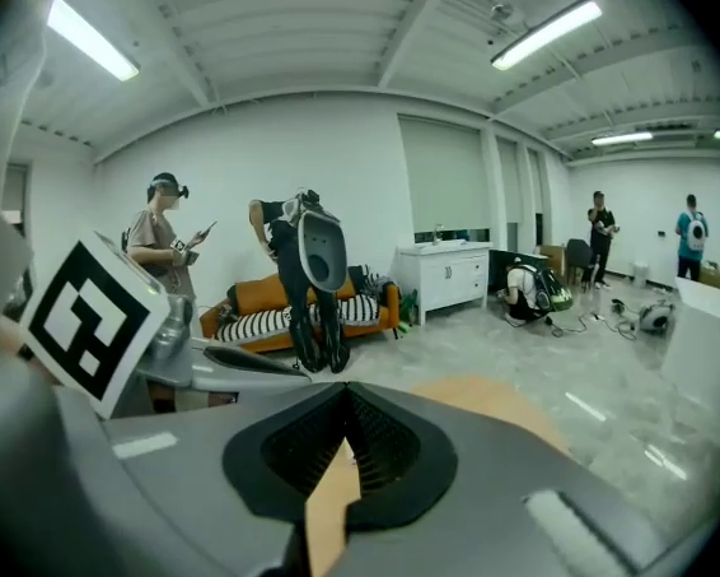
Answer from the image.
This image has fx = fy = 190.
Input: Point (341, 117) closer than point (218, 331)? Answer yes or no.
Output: No.
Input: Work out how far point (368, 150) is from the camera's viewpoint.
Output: Approx. 184 cm.
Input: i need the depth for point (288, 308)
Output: Approx. 168 cm.
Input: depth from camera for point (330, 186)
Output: Approx. 184 cm.
